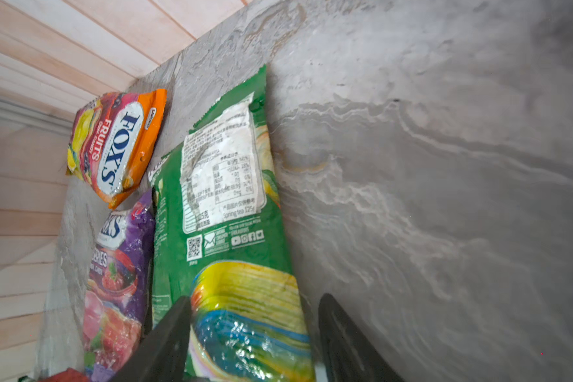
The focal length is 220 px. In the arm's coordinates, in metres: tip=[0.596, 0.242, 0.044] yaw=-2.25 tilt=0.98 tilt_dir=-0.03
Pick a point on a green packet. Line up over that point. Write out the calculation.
Green packet: pixel (224, 194)
Spot straight below the gripper: (254, 306)
Gap right in the image: about -0.018 m
Gap up in the image: about 0.049 m
Image right, in the arm's axes = (cos(yaw), sin(yaw)) = (cos(-2.25), sin(-2.25)) = (-0.628, -0.778)
Image up, in the arm's axes = (-sin(yaw), cos(yaw)) = (0.778, -0.628)
Move = gap right * image right + gap up * image up = -0.018 * (-0.628, -0.778) + 0.049 * (0.778, -0.628) = (0.049, -0.017) m
Target = tip + move = (0.596, 0.242) + (0.049, -0.017) = (0.645, 0.225) m
Distance to move = sqrt(0.049^2 + (-0.017)^2) = 0.052 m
Lined up already (within 0.02 m)? 0.052 >= 0.02, so no
